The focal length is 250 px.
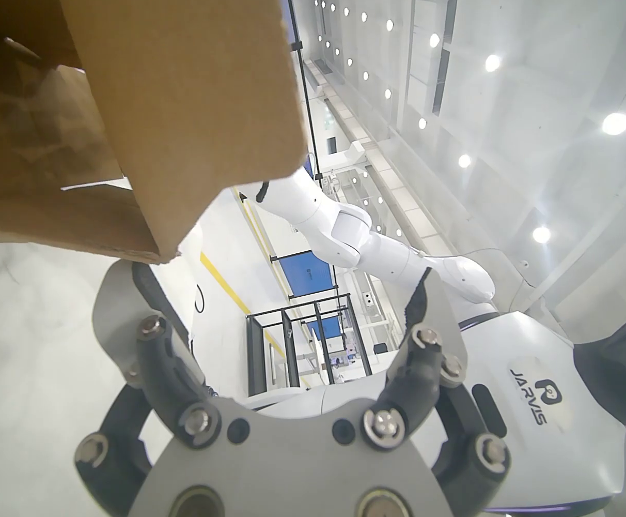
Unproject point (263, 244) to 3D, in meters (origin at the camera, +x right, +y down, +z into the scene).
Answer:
(-0.849, -0.244, 4.216)

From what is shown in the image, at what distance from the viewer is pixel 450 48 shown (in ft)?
11.734

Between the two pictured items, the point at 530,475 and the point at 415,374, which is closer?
the point at 415,374

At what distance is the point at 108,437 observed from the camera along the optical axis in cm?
5.8

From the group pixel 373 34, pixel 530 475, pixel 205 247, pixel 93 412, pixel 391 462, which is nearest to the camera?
pixel 391 462

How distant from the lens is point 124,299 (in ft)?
0.270

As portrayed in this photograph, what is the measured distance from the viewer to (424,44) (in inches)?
155.93

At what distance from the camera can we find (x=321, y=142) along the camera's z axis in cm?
596.8

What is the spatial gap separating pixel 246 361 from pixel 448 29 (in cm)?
526.4

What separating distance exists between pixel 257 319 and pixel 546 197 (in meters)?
3.881

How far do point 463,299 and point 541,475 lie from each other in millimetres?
297

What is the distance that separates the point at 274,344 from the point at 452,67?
189.63 inches

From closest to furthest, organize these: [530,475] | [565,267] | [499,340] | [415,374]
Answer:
[415,374] < [530,475] < [499,340] < [565,267]

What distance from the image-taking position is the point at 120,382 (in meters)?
0.265

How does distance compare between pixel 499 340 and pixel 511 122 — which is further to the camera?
pixel 511 122

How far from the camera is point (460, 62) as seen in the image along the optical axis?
352.7cm

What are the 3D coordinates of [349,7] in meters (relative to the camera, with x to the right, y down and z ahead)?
(0.823, -5.426, 5.067)

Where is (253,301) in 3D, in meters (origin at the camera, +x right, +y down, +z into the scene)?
(-0.716, 0.516, 2.958)

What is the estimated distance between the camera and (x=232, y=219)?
2.901 m

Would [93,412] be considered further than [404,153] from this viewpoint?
No

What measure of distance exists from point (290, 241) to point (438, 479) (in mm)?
4350

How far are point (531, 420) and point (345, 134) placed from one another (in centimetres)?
668.1

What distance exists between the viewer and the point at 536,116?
9.543 ft
